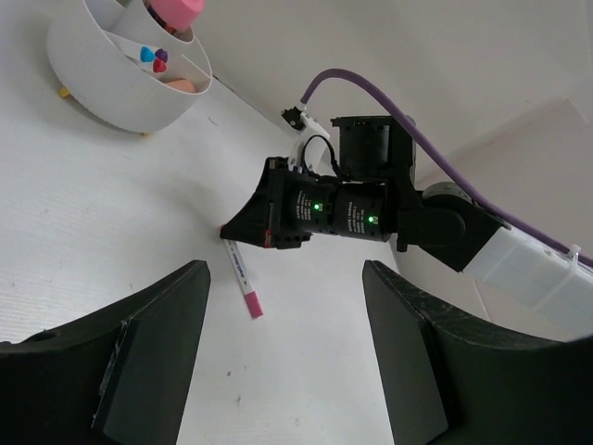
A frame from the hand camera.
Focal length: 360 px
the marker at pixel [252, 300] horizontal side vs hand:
Left
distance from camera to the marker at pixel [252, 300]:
43.7 centimeters
